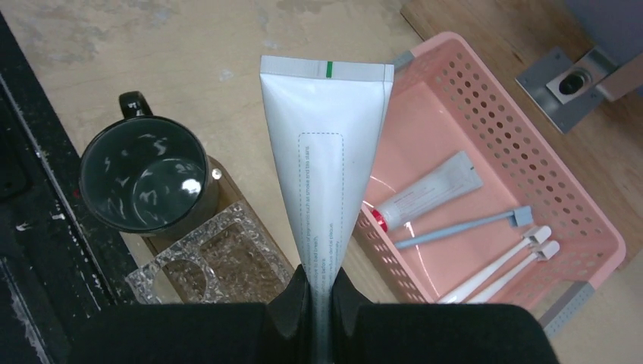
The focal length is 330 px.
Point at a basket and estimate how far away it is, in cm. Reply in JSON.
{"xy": [454, 111], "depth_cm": 41.7}
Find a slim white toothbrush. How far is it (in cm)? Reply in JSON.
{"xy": [539, 233], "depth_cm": 38.4}
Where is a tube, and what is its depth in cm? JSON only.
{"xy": [324, 96], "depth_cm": 11.1}
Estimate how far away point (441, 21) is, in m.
0.45
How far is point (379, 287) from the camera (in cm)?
36.2
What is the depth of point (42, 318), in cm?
30.0
